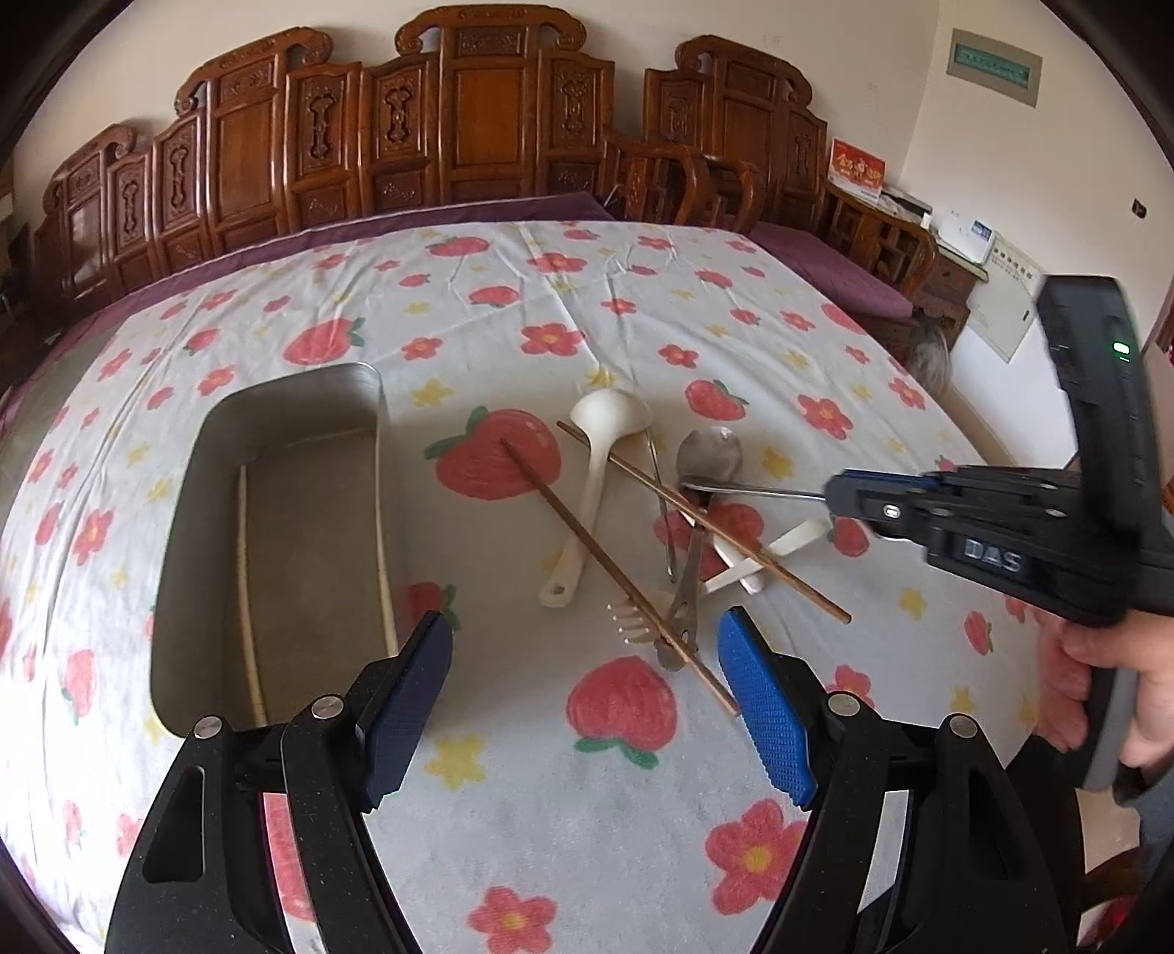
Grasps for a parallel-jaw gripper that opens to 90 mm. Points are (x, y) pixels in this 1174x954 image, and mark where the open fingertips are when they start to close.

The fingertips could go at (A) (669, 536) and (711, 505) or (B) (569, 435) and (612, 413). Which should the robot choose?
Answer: A

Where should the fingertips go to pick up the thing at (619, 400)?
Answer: [[675, 534], [710, 511]]

